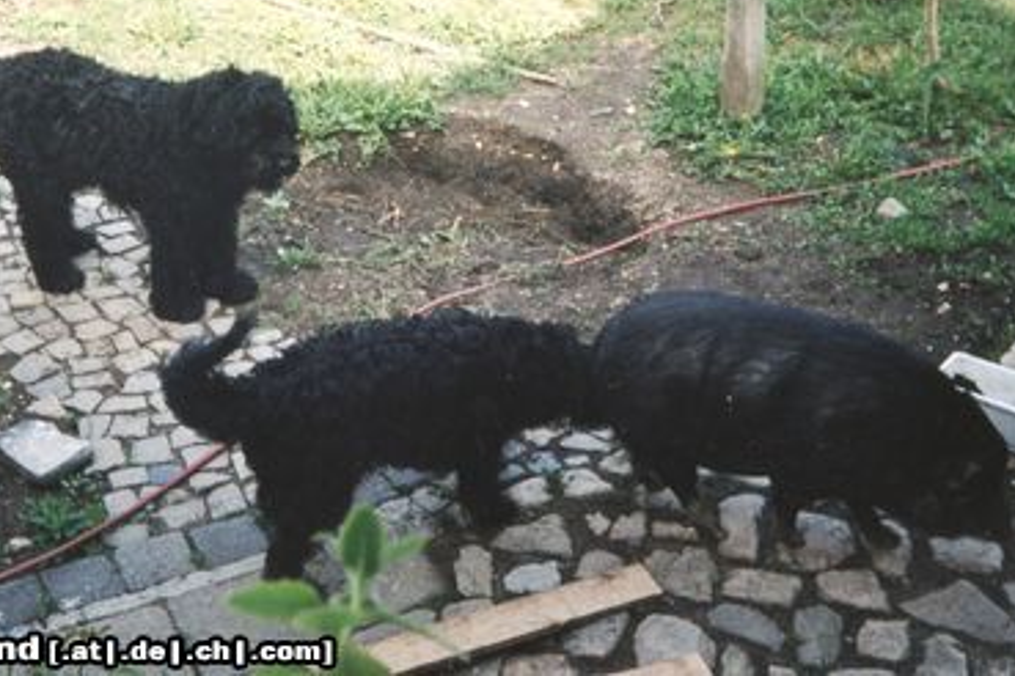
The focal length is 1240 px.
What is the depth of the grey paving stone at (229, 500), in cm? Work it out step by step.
Endpoints: (208, 509), (245, 497)
Real size ≈ 15.9 cm
Size in pixels = sqrt((245 - 208)^2 + (509 - 497)^2) = 39 px
Depth = focal length * real size / size in pixels = 1240 * 15.9 / 39 = 505.5 cm
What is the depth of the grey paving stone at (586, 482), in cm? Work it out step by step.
Endpoints: (563, 491), (613, 485)
Real size ≈ 20.4 cm
Size in pixels = sqrt((613 - 563)^2 + (491 - 485)^2) = 50 px
Depth = focal length * real size / size in pixels = 1240 * 20.4 / 50 = 505.9 cm
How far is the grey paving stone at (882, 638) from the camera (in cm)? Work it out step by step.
Endpoints: (855, 640), (909, 640)
Real size ≈ 18.9 cm
Size in pixels = 909 - 855 = 54 px
Depth = focal length * real size / size in pixels = 1240 * 18.9 / 54 = 434.0 cm
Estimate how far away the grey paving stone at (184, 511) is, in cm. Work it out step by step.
Endpoints: (157, 516), (204, 503)
Real size ≈ 19.9 cm
Size in pixels = sqrt((204 - 157)^2 + (516 - 503)^2) = 49 px
Depth = focal length * real size / size in pixels = 1240 * 19.9 / 49 = 503.6 cm
